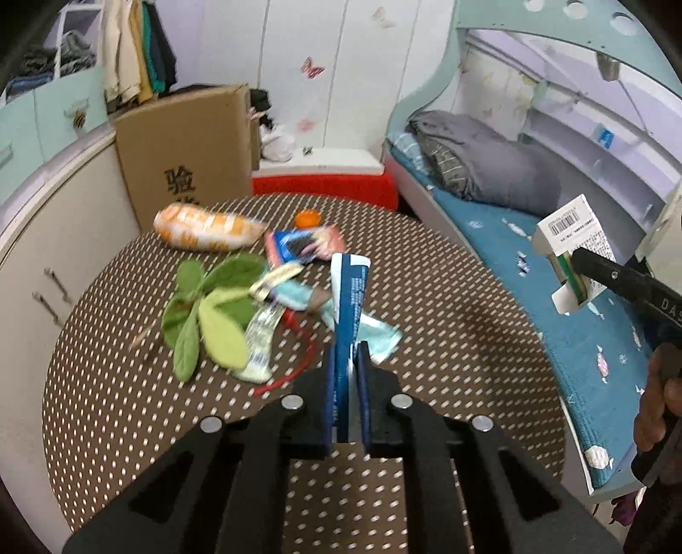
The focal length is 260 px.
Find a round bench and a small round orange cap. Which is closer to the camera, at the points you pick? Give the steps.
Round bench: at (448, 324), depth ≈ 24.6 cm
Small round orange cap: at (308, 218), depth ≈ 31.4 cm
Depths: 24.6 < 31.4
Closer to the camera: round bench
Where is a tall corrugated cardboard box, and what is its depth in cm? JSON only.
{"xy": [188, 158], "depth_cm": 65.4}
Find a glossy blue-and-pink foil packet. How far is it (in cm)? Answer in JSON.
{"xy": [305, 245], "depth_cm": 27.4}
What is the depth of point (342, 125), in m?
1.335
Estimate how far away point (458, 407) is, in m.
0.187
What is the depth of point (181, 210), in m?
0.244
